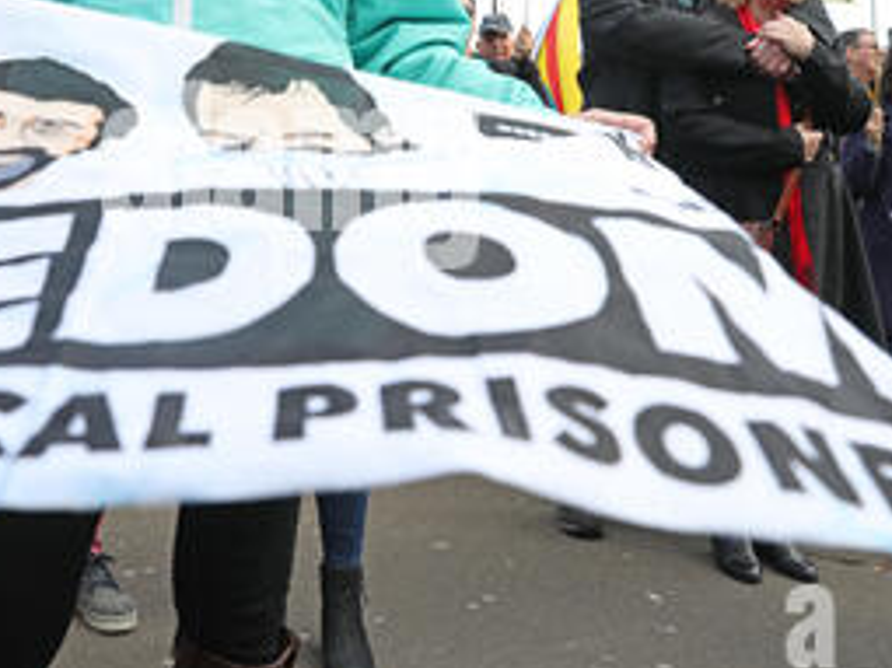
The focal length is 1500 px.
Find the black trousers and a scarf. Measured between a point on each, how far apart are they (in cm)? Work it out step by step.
Black trousers: pixel (43, 596), depth ~ 176.9 cm
Scarf: pixel (799, 187), depth ~ 390.5 cm
Offset in the image plane ~ 169.5 cm
Depth offset = 390.5 - 176.9 = 213.6 cm
Distance = sqrt(offset in the image plane**2 + depth offset**2) = sqrt(169.5**2 + 213.6**2) = 272.7 cm
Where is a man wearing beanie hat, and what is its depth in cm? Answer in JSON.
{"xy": [659, 29], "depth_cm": 382.8}
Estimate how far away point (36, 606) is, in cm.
177.0
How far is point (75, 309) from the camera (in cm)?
159.1
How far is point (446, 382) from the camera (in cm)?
145.8
